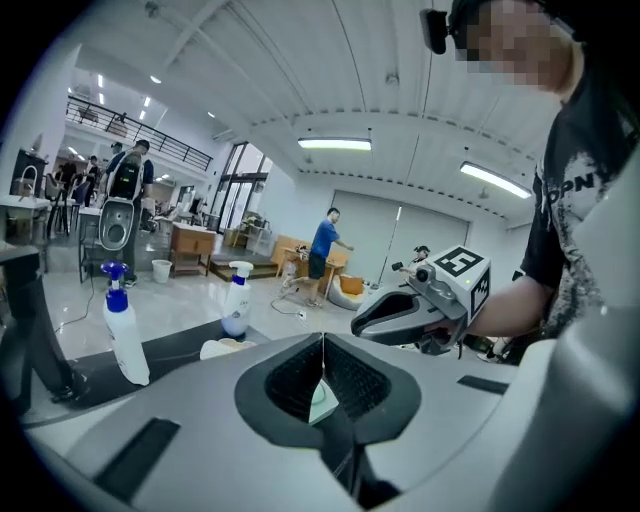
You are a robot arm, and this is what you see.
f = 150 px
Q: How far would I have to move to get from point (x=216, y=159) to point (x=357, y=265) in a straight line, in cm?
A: 771.5 centimetres
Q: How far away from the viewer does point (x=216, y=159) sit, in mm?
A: 5402 millimetres
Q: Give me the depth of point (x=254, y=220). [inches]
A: 145.7 inches
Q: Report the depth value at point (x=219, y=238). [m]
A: 4.355 metres
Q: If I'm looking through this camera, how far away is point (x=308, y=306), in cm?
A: 246.1 centimetres
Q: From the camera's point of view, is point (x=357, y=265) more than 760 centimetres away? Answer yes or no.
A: No
